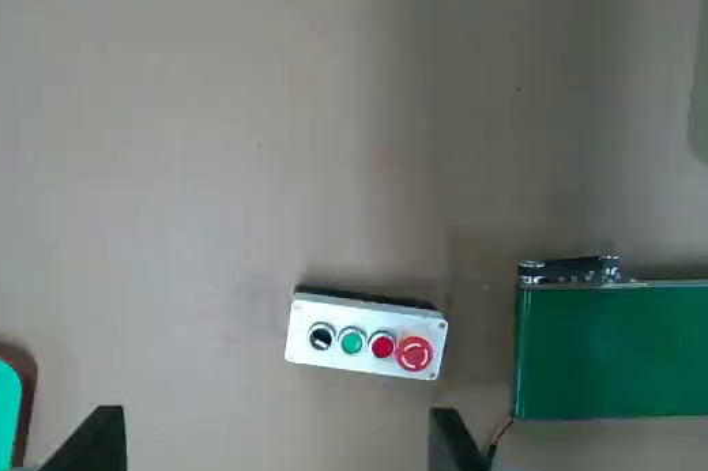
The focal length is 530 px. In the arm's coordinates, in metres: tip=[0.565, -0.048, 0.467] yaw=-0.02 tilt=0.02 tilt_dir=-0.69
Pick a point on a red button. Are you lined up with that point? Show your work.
Red button: at (417, 353)
Where the gripper would land: (300, 232)
Error right in the image ~ 0.121 m
Error up in the image ~ -0.119 m
Image right, in the arm's axes = (cos(yaw), sin(yaw)) = (cos(-0.02), sin(-0.02)) = (1.000, -0.020)
Image up, in the arm's axes = (-sin(yaw), cos(yaw)) = (0.020, 1.000)
Move = error right * image right + error up * image up = 0.121 * (1.000, -0.020) + (-0.119) * (0.020, 1.000) = (0.119, -0.121) m
Goal = tip + move = (0.565, -0.048) + (0.119, -0.121) = (0.684, -0.169) m
Distance to move = sqrt(0.119**2 + (-0.121)**2) = 0.170 m
Lined up (within 0.02 m)? 0.170 >= 0.02, so no
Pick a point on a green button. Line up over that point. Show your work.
Green button: at (353, 340)
Where the gripper would land: (300, 232)
Error right in the image ~ 0.055 m
Error up in the image ~ -0.109 m
Image right, in the arm's axes = (cos(yaw), sin(yaw)) = (cos(-0.02), sin(-0.02)) = (1.000, -0.020)
Image up, in the arm's axes = (-sin(yaw), cos(yaw)) = (0.020, 1.000)
Move = error right * image right + error up * image up = 0.055 * (1.000, -0.020) + (-0.109) * (0.020, 1.000) = (0.053, -0.110) m
Goal = tip + move = (0.565, -0.048) + (0.053, -0.110) = (0.618, -0.158) m
Distance to move = sqrt(0.053**2 + (-0.110)**2) = 0.122 m
Lined up to begin with (within 0.02 m)? 0.122 >= 0.02, so no
